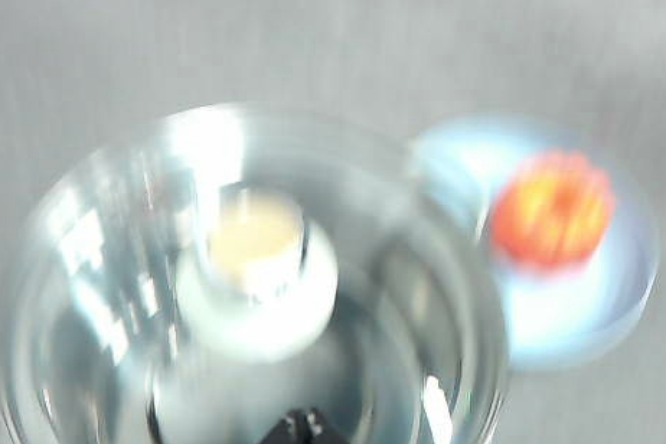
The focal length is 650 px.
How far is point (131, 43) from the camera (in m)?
0.62
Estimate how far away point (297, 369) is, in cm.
41.9
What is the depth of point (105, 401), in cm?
35.6
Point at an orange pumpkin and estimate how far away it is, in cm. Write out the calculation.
Position in the image: (554, 211)
Endpoints: (510, 182), (599, 244)
Apparent span = sqrt((599 - 510)^2 + (244 - 182)^2) = 108 px
Physical span: about 7.5 cm
Distance from the camera = focal length * physical span / apparent span = 650 * 7.5 / 108 = 45.1 cm
